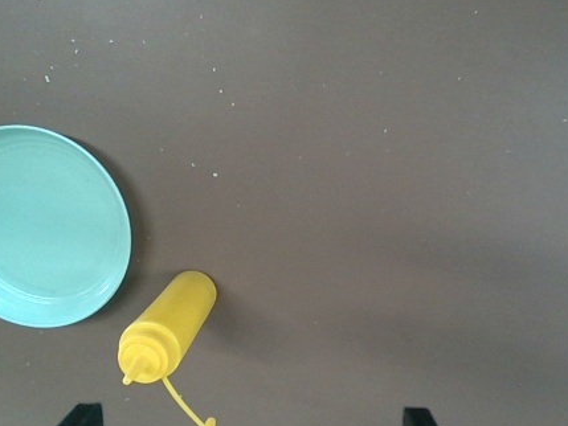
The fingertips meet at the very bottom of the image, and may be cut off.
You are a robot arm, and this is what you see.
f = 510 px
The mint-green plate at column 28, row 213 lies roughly 426 mm from the fingertips.
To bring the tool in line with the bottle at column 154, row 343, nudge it left.
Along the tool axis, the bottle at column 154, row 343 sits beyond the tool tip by 206 mm.
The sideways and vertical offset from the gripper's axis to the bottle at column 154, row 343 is 88 mm left and 45 mm down.
